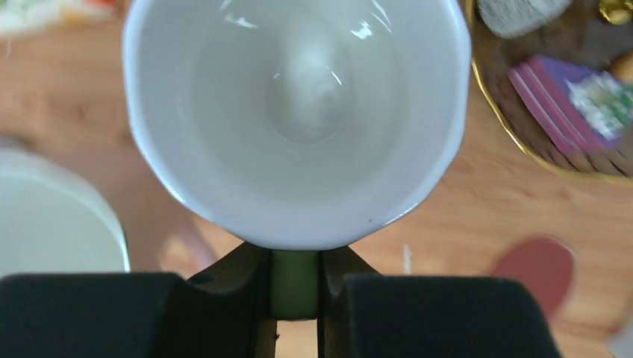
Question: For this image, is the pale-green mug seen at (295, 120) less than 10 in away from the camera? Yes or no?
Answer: Yes

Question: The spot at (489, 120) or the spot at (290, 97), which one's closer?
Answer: The spot at (290, 97)

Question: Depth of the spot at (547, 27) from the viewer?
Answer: 8.8 in

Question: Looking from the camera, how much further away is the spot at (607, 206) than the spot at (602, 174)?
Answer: 1.5 in

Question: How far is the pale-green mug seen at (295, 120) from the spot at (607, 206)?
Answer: 11.5 in

